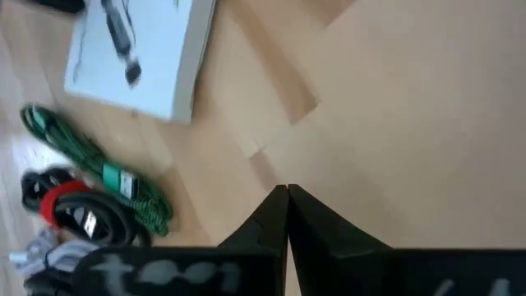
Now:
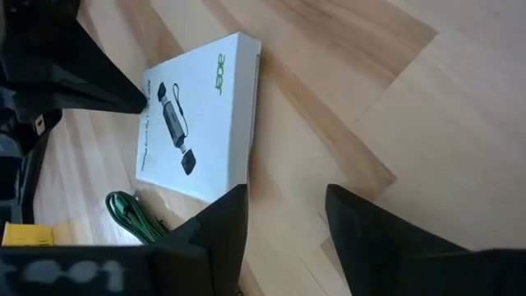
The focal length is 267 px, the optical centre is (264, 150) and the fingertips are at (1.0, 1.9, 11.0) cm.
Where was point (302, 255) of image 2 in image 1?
[231, 168]
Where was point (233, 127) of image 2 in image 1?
[184, 45]
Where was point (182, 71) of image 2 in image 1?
out of view
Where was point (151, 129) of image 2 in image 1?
[89, 38]
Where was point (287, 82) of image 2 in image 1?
[238, 6]
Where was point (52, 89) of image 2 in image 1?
out of view
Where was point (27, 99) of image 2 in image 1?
out of view
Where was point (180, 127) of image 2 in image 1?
[126, 36]
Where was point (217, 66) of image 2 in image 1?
out of view
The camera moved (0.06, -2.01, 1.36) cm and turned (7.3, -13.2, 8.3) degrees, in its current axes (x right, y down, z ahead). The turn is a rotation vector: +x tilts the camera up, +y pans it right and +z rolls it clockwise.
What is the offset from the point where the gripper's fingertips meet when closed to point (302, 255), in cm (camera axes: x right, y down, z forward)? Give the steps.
In image 1: (231, 168)
Lens distortion: small
With the camera's turn undone = (231, 168) rotated by (-7.3, 13.2, -8.3) degrees = (298, 203)
Disparity in y = 203 − 255 = -52 px
Pixels from centre = 203 − 150 = 53 px
Depth = (focal length × move down − pixels from centre × move ahead) ÷ disparity = (267 × (-2.01) − 53 × 1.36) ÷ (-52) = (-536.67 − 72.08) ÷ (-52) = -608.75 ÷ (-52) = 11.7 cm
Right of the camera = (x − centre x) × depth ÷ focal length = (302 − 264) × 11.7 ÷ 267 = 1.7 cm
Down from the camera = (y − centre y) × depth ÷ focal length = (255 − 150) × 11.7 ÷ 267 = 4.6 cm
From the fingertips = (right, down, depth) − fingertips = (1.7, 4.6, 11.7) − (1.0, 1.9, 11.0) = (0.7, 2.7, 0.7) cm
Between the fingers? no
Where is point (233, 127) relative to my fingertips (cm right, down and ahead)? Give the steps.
In image 1: (184, 45)
Lens distortion: small
With the camera's turn undone = (184, 45) rotated by (-7.3, 13.2, -8.3) degrees = (239, 94)
Disparity in y = 94 − 127 = -33 px
Pixels from centre = 94 − 150 = -56 px
Depth = (focal length × move down − pixels from centre × move ahead) ÷ disparity = (267 × (-2.01) − (-56) × 1.36) ÷ (-33) = (-536.67 − (-76.16)) ÷ (-33) = -460.51 ÷ (-33) = 14.0 cm
Right of the camera = (x − centre x) × depth ÷ focal length = (233 − 264) × 14.0 ÷ 267 = -1.6 cm
Down from the camera = (y − centre y) × depth ÷ focal length = (127 − 150) × 14.0 ÷ 267 = -1.2 cm
From the fingertips = (right, down, depth) − fingertips = (-1.6, -1.2, 14.0) − (1.0, 1.9, 11.0) = (-2.6, -3.1, 3.0) cm
Between the fingers? no
